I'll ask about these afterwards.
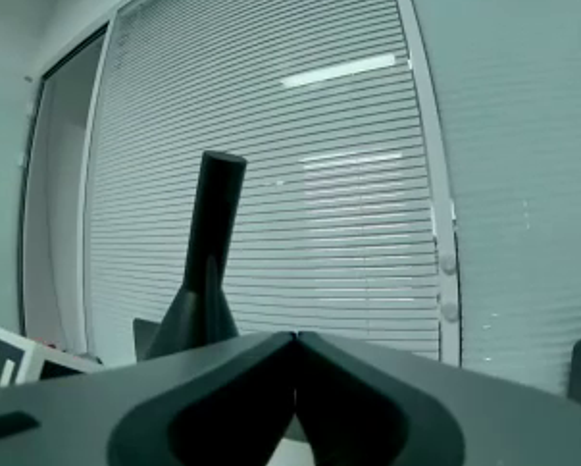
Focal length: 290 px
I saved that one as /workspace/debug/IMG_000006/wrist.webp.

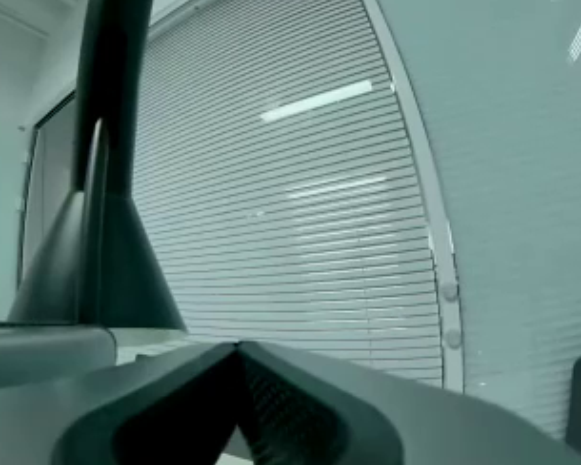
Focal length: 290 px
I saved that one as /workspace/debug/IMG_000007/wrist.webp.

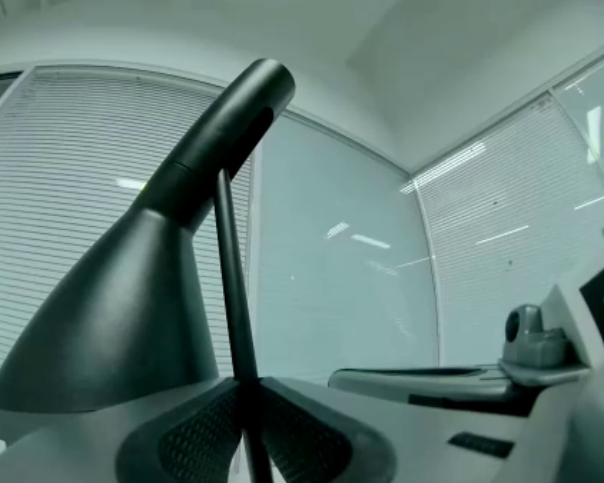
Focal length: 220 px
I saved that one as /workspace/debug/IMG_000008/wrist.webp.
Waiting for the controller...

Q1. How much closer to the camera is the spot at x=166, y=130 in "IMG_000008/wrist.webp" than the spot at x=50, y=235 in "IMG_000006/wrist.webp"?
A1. 38.9 inches

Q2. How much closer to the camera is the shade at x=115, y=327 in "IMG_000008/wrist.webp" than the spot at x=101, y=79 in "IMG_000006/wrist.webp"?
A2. 38.8 inches

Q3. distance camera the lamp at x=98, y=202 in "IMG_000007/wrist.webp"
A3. 5.7 inches

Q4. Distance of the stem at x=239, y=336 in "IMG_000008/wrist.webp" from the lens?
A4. 3.8 inches

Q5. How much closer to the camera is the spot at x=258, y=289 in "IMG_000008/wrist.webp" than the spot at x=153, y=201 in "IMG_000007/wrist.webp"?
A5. 7.2 inches

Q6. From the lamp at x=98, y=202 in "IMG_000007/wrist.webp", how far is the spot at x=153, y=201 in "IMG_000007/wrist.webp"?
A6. 32.4 inches

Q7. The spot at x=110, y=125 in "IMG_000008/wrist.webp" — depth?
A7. 23.1 inches

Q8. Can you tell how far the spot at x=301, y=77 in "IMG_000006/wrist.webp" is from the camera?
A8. 26.6 inches

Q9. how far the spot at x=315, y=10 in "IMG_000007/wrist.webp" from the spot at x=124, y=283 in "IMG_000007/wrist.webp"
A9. 36.5 inches

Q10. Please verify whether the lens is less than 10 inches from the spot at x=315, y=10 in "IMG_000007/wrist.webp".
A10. no

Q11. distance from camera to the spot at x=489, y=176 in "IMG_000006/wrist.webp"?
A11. 19.5 inches

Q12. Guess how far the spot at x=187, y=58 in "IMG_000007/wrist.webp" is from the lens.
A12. 35.8 inches

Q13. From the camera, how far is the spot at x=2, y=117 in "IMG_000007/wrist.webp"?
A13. 51.2 inches

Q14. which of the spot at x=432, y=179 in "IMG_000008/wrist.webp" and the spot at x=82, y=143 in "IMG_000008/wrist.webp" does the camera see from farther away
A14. the spot at x=432, y=179 in "IMG_000008/wrist.webp"

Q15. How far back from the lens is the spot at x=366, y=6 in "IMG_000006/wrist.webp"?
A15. 23.7 inches

